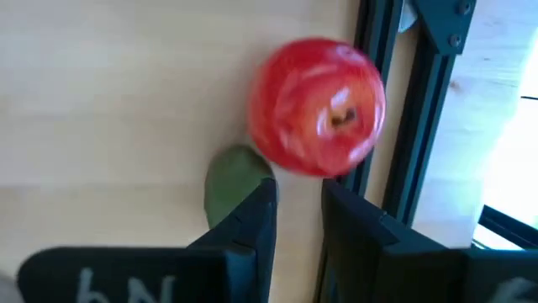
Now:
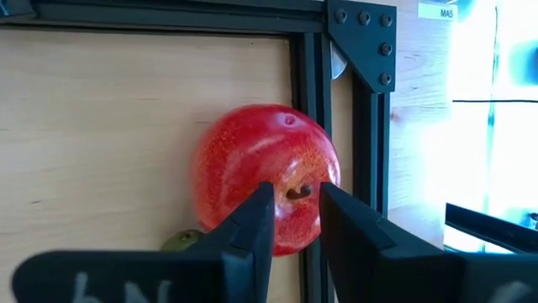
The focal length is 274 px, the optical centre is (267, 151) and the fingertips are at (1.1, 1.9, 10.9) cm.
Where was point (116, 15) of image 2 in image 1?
out of view
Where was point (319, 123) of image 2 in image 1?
[376, 66]
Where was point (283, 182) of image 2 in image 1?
[331, 107]
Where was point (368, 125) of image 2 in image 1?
[425, 86]
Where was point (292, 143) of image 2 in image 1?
[346, 73]
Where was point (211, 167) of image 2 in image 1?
[268, 89]
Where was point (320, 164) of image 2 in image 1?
[368, 96]
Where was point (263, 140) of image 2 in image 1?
[318, 68]
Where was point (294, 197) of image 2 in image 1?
[339, 122]
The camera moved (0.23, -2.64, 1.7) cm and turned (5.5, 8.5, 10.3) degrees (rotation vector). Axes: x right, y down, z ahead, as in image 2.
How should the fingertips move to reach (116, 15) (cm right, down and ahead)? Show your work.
In image 1: out of view, so can't triangulate
Depth: about 13.3 cm
Right of the camera: about -7.5 cm
Down from the camera: about -6.7 cm
Offset = (right, down, depth) - fingertips = (-7.5, -6.7, 13.3) - (1.1, 1.9, 10.9) = (-8.6, -8.6, 2.4) cm
Between the fingers? no
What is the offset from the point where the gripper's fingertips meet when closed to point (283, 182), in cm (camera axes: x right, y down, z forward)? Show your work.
In image 1: (331, 107)
Lens distortion: small
Corrected for the turn = (331, 107) rotated by (-5.5, -8.5, -10.3) degrees = (283, 127)
Disparity in y = 127 - 182 = -55 px
Pixels from centre = 127 - 151 = -24 px
Depth = (focal length * move down - pixels from centre * move ahead) / disparity = (274 * (-2.64) - (-24) * 1.7) / (-55) = (-723.36 - (-40.8)) / (-55) = -682.56 / (-55) = 12.4 cm
Right of the camera = (x - centre x) * depth / focal length = (283 - 267) * 12.4 / 274 = 0.7 cm
Down from the camera = (y - centre y) * depth / focal length = (182 - 151) * 12.4 / 274 = 1.4 cm
Offset = (right, down, depth) - fingertips = (0.7, 1.4, 12.4) - (1.1, 1.9, 10.9) = (-0.4, -0.5, 1.5) cm
Between the fingers? no
